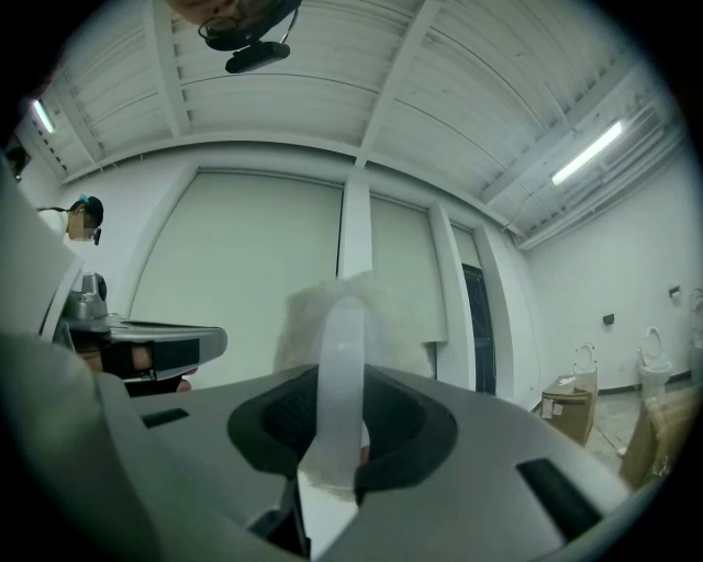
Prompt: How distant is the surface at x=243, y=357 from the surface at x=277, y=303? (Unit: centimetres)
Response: 37.4 cm

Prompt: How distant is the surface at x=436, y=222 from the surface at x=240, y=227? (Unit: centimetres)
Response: 179.5 cm

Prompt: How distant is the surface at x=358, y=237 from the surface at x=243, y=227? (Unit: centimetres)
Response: 84.9 cm

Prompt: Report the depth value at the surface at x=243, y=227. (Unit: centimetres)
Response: 106.1 cm

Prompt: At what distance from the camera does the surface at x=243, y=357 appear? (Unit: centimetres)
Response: 79.4 cm

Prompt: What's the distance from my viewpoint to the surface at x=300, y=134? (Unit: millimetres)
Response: 1093 mm

